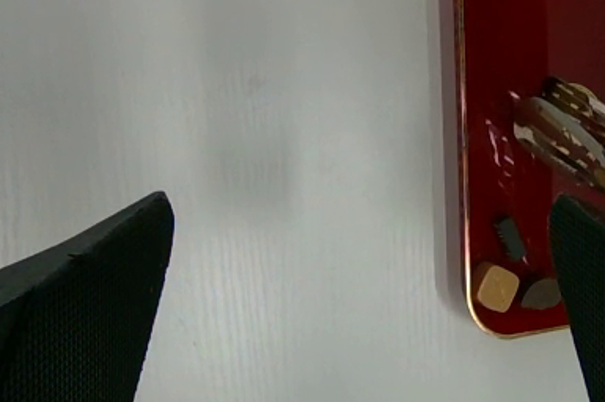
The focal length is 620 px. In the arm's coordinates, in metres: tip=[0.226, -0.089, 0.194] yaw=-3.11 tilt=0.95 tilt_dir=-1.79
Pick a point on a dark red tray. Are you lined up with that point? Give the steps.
Dark red tray: pixel (541, 11)
Where the gripper would land, going straight down: (247, 182)
Gap right in the image ~ 0.176 m
Gap up in the image ~ 0.102 m
Image right, in the arm's axes = (cos(yaw), sin(yaw)) = (cos(-3.11), sin(-3.11)) = (-1.000, -0.032)
Image up, in the arm's axes = (-sin(yaw), cos(yaw)) = (0.032, -1.000)
Move = gap right * image right + gap up * image up = 0.176 * (-1.000, -0.032) + 0.102 * (0.032, -1.000) = (-0.173, -0.108) m
Target = tip + move = (0.226, -0.089) + (-0.173, -0.108) = (0.053, -0.197) m
Length of the move = sqrt((-0.173)**2 + (-0.108)**2) = 0.204 m
Lined up (within 0.02 m)? 0.204 >= 0.02, so no
